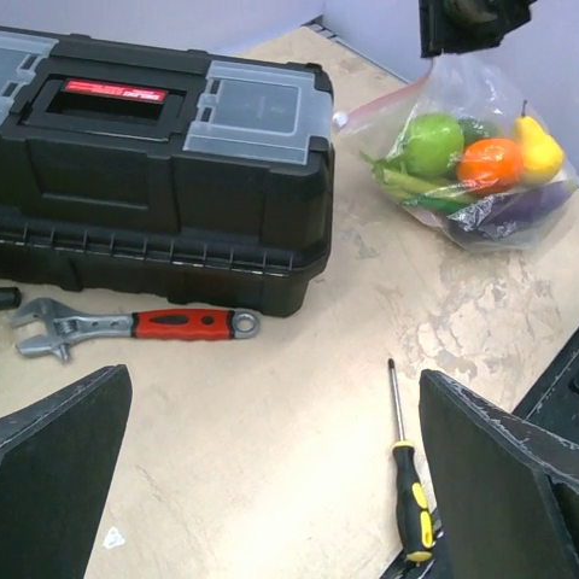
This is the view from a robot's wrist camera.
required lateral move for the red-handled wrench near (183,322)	Left.
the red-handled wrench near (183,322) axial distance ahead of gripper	27 cm.
